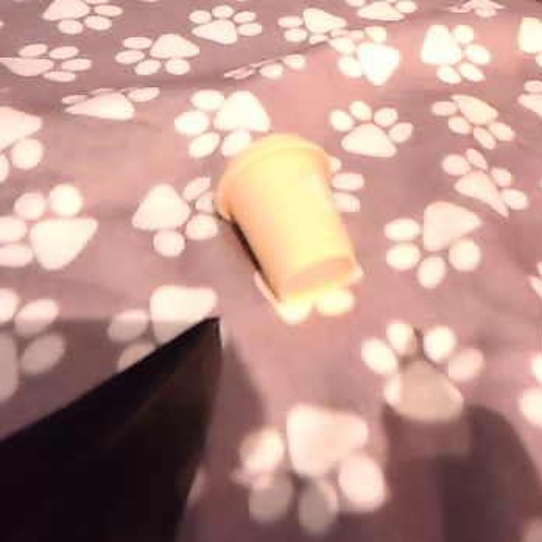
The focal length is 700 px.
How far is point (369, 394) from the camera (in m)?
0.182
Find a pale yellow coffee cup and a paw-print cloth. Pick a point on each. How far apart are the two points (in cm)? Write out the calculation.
Pale yellow coffee cup: at (274, 190), depth: about 20.0 cm
Paw-print cloth: at (53, 120), depth: about 24.4 cm
Difference across the image: about 8.5 cm
Depth difference = 24.4 - 20.0 = 4.4 cm
Distance = sqrt(difference across the image^2 + depth difference^2) = sqrt(8.5^2 + 4.4^2) = 9.6 cm
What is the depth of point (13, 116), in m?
0.246
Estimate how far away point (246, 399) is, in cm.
17.8
